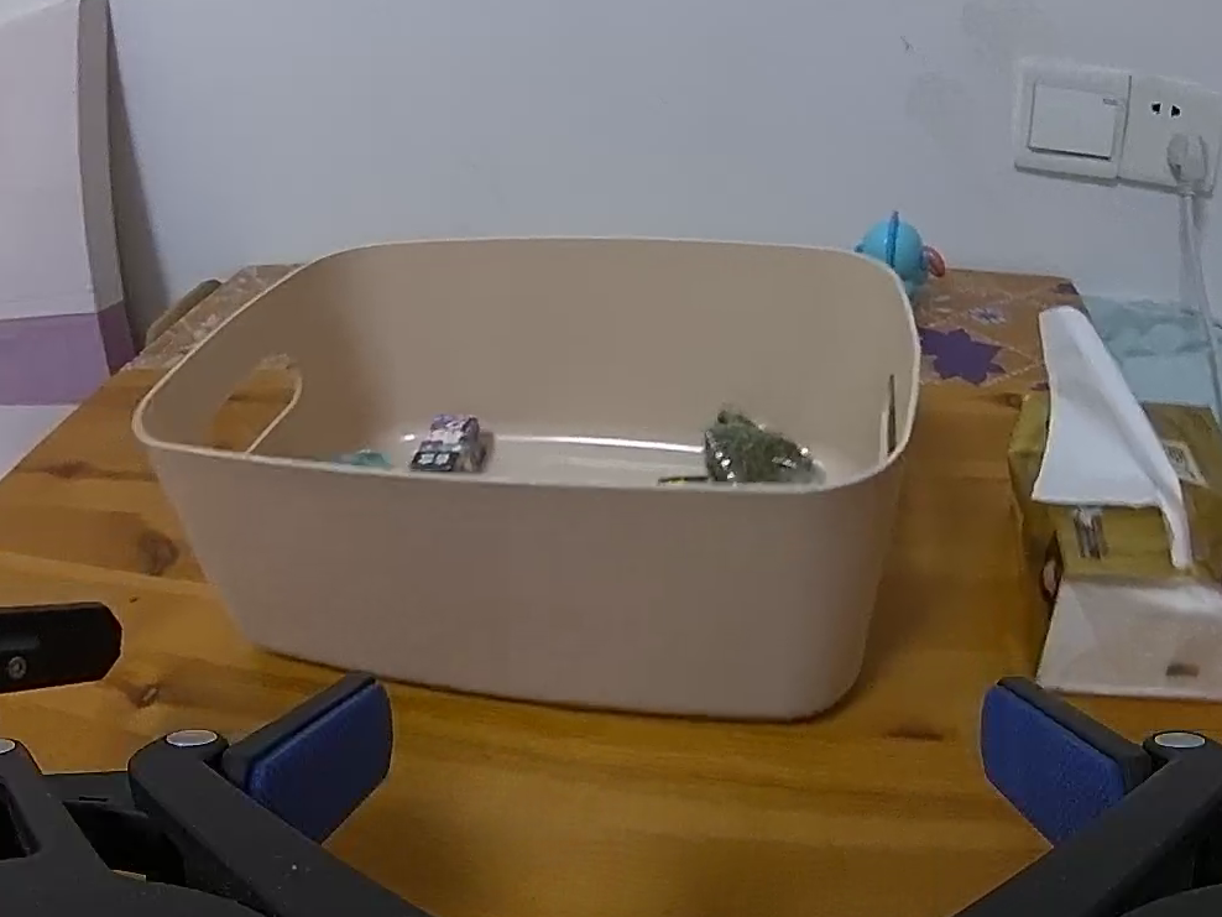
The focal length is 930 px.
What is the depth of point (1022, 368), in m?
0.576
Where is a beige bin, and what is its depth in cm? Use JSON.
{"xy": [553, 574], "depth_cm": 29.0}
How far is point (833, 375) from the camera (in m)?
0.445
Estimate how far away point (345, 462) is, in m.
0.476
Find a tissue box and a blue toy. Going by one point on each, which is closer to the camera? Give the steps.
Tissue box: at (1123, 619), depth ≈ 32.0 cm
Blue toy: at (889, 234), depth ≈ 61.0 cm
Depths: 32.0 < 61.0
Closer to the camera: tissue box
